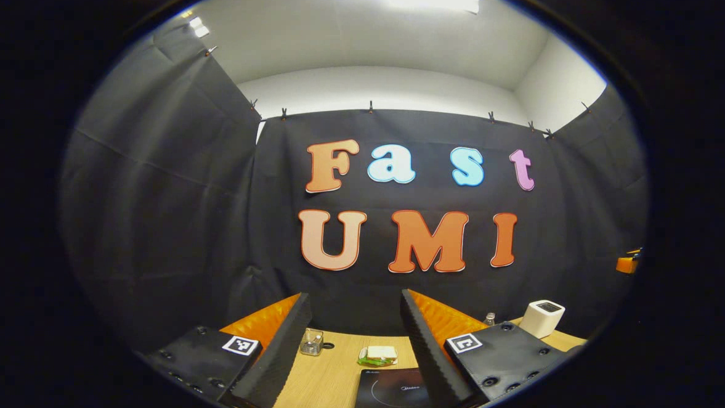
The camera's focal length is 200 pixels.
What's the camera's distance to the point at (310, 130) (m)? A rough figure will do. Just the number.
1.07
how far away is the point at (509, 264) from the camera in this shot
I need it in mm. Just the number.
717
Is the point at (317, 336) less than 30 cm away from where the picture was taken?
No
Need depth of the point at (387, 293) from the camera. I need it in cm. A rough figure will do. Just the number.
78
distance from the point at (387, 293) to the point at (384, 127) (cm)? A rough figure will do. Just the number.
96
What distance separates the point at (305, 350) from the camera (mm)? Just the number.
511
